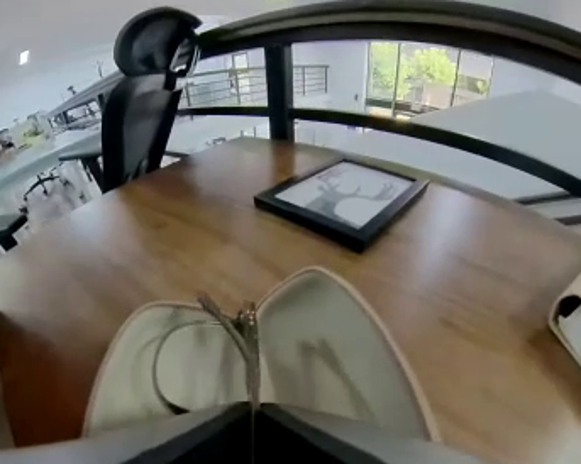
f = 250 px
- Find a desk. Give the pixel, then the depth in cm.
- (481, 288), 20.4 centimeters
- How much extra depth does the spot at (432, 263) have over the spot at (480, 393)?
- approx. 10.5 centimeters
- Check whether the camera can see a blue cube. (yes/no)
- no
